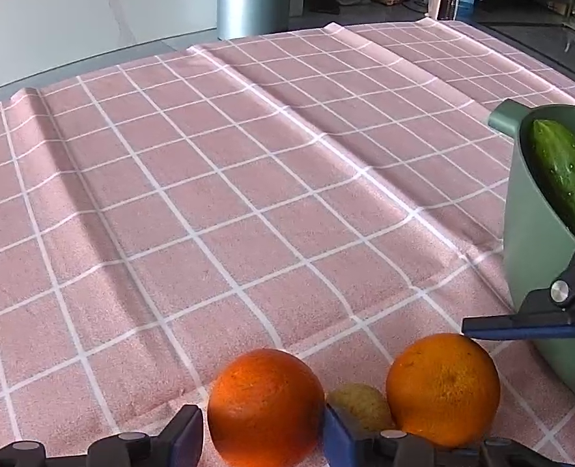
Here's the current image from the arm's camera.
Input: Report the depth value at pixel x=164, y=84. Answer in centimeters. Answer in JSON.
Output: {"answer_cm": 39.0}
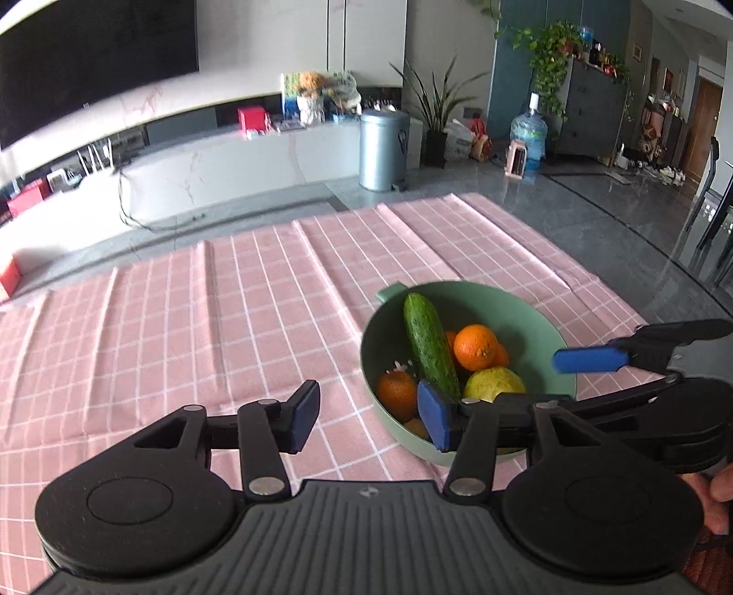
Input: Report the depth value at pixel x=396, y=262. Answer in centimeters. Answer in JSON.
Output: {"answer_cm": 51.0}
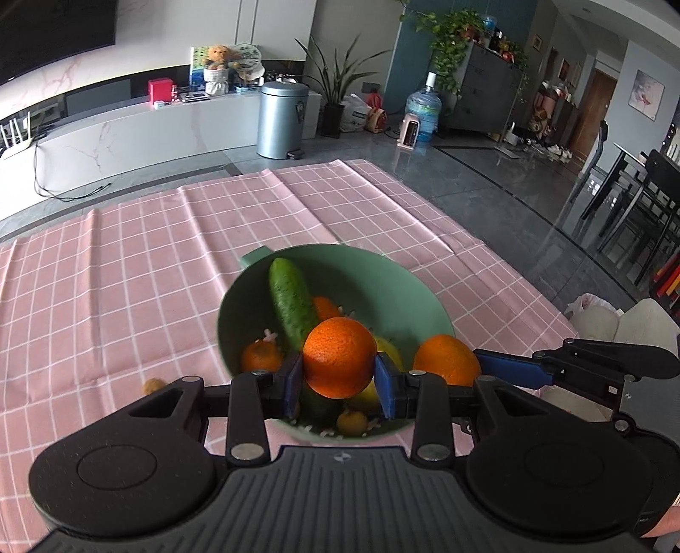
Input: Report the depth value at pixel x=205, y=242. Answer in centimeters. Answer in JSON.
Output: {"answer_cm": 40.4}
